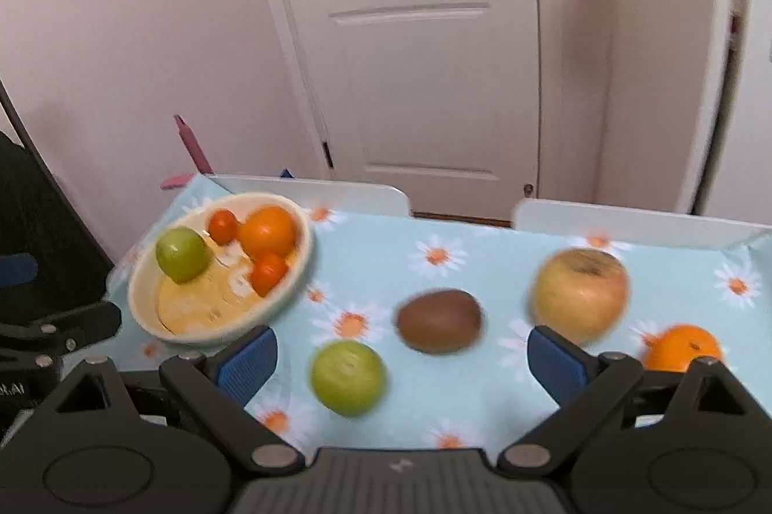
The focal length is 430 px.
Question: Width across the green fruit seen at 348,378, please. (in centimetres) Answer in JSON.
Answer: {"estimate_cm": 5}

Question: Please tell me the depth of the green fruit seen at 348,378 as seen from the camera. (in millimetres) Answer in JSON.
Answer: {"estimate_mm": 260}

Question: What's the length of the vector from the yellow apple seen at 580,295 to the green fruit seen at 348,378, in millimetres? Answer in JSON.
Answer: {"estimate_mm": 159}

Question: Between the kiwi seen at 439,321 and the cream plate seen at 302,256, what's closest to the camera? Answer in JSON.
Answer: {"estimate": "kiwi"}

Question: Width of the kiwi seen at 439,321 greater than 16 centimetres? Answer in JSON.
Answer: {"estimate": false}

